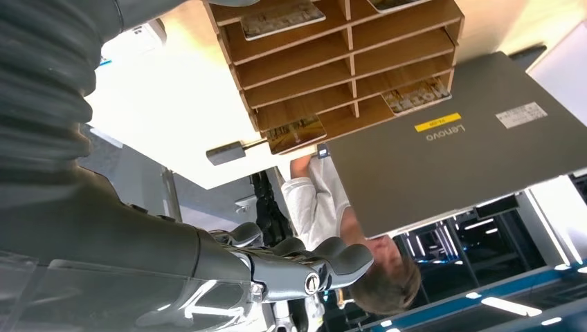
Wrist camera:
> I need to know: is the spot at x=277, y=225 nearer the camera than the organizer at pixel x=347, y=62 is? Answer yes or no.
no
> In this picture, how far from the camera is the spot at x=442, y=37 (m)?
around 0.271 metres
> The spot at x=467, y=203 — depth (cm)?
around 38.1 centimetres
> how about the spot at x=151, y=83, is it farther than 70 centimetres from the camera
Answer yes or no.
no
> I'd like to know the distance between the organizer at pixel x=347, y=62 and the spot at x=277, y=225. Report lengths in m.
around 1.921 metres
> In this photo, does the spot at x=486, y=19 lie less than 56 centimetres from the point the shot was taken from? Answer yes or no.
yes
